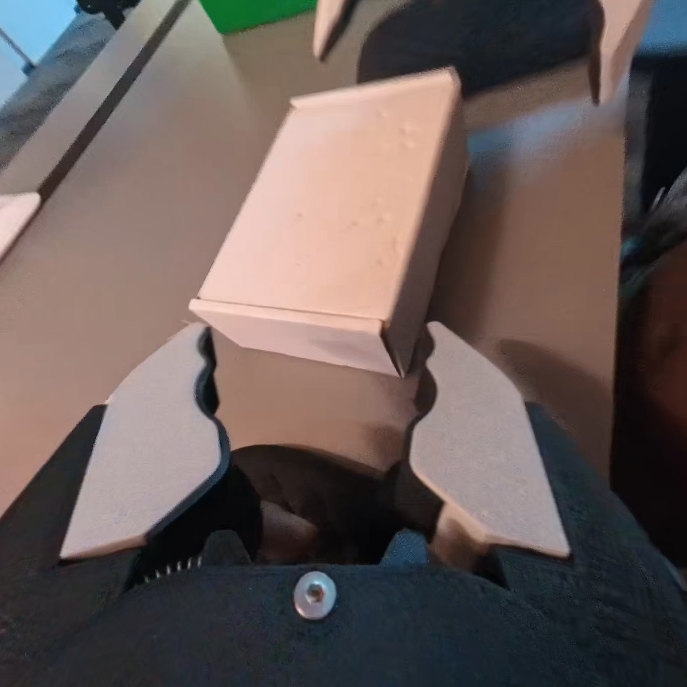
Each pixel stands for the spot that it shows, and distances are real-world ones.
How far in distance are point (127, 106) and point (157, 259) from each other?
32.9cm

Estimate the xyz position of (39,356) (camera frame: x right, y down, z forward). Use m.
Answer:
(-0.259, 0.011, 0.283)

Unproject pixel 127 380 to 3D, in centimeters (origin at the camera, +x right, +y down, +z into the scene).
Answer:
(-5.8, 1.0, 9.1)

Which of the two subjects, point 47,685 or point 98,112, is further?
point 98,112

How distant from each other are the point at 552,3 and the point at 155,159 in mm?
363

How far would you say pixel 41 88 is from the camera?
3.197 m

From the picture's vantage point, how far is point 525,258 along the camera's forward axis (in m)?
0.197

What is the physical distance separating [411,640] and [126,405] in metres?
0.076

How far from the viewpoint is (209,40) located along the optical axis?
472 mm

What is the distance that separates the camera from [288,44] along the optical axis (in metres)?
0.393

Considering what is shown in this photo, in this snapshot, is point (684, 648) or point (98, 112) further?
point (98, 112)

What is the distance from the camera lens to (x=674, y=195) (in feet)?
0.825

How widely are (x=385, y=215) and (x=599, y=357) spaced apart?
113 millimetres

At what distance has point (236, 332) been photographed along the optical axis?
0.639ft

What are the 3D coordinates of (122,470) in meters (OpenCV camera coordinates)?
(-0.045, 0.025, 0.068)

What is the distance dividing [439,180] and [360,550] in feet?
0.561

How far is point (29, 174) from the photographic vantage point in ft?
1.556

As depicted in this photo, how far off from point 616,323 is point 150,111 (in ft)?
1.737

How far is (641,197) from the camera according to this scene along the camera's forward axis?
41.3 centimetres

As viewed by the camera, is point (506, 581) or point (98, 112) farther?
point (98, 112)

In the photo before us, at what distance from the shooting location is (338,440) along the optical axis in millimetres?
181
